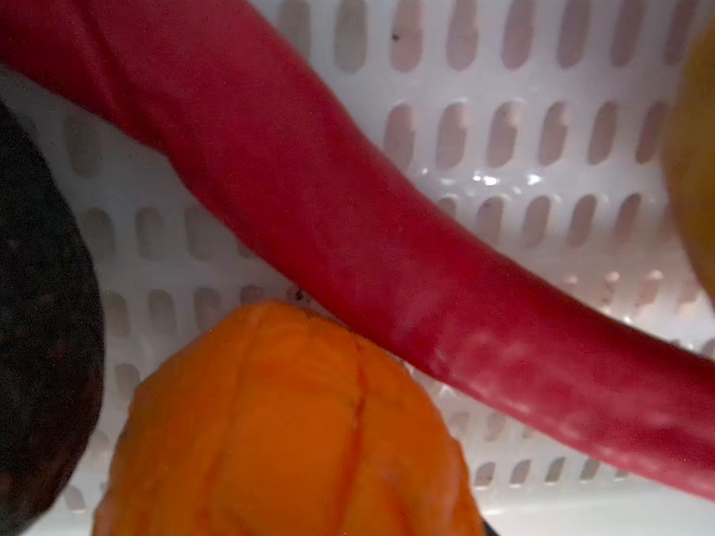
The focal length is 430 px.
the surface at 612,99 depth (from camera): 8.6 cm.
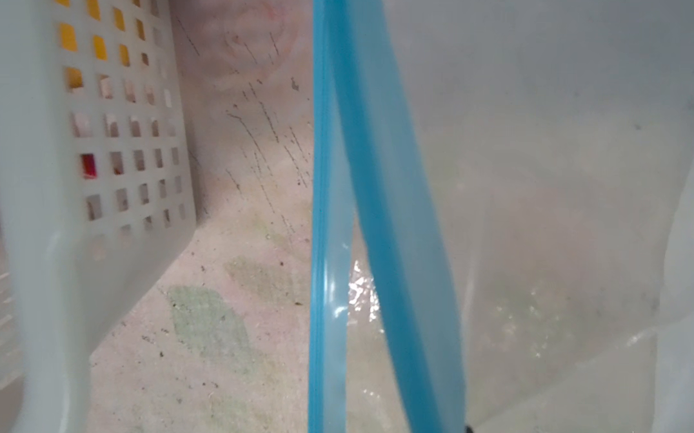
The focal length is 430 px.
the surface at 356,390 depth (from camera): 21.3 cm.
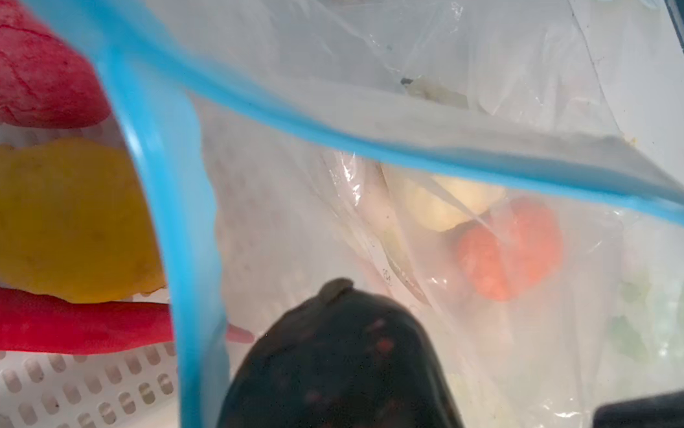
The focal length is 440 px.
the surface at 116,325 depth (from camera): 19.8 cm.
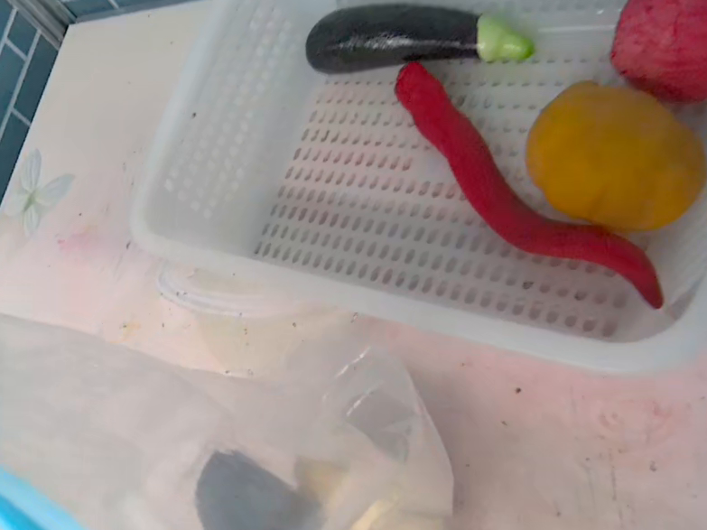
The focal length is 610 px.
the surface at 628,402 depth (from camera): 39.0 cm.
